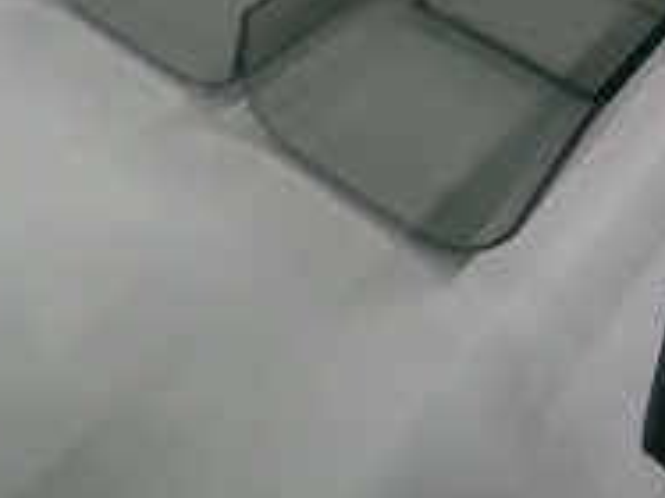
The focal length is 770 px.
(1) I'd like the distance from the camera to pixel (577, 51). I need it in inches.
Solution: 7.8in
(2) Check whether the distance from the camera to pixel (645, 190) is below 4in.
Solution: no
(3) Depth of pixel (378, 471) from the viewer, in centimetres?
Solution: 12.4cm
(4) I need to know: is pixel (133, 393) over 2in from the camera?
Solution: yes
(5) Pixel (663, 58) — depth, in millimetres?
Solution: 205mm
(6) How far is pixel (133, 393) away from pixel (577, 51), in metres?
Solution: 0.138m
